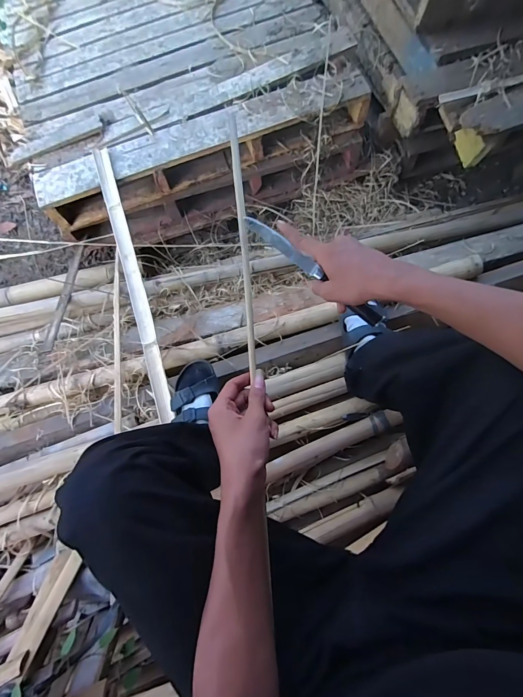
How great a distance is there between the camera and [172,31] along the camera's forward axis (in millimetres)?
1080

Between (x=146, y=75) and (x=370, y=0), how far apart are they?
679 mm

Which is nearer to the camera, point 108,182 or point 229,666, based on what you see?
point 229,666

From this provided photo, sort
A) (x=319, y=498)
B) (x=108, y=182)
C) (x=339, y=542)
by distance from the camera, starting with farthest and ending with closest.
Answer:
1. (x=108, y=182)
2. (x=319, y=498)
3. (x=339, y=542)

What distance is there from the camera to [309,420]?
2.600 feet

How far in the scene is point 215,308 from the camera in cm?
96.6

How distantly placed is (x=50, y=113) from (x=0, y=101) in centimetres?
59.8

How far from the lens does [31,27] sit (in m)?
1.097

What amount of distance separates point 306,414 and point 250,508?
1.619 feet

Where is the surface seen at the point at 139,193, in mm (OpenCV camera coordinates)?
(-372, -473, 1041)

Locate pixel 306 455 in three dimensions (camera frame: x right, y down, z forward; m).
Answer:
(0.098, 0.234, 0.748)

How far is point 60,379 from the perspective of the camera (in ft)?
2.904

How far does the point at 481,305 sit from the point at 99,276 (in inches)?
44.38

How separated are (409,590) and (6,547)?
853 mm

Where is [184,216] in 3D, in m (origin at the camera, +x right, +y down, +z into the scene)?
(-0.259, -0.442, 1.143)

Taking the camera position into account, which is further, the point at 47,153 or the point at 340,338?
the point at 47,153

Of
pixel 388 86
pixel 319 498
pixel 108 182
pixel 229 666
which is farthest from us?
pixel 388 86

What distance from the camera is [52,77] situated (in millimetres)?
1058

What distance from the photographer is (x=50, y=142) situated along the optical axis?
978 mm

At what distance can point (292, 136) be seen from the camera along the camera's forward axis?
1.035 metres

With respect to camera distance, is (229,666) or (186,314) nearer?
(229,666)

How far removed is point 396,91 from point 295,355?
2.757 feet

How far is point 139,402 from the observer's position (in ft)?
2.695
